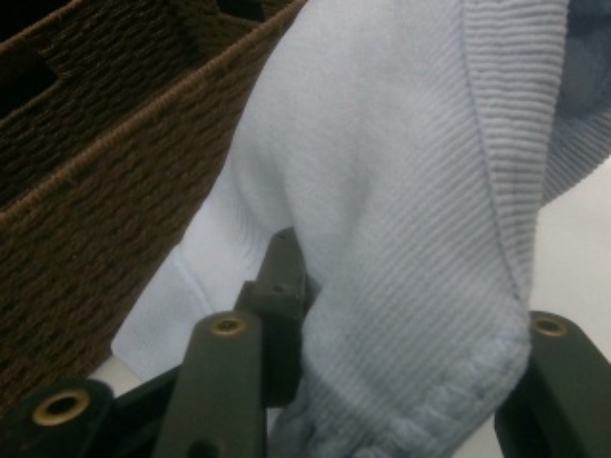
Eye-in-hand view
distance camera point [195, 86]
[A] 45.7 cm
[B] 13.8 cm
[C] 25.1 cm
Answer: [C] 25.1 cm
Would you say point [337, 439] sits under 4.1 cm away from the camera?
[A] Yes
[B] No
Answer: [B] No
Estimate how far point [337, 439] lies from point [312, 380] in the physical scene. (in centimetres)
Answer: 1.0 cm
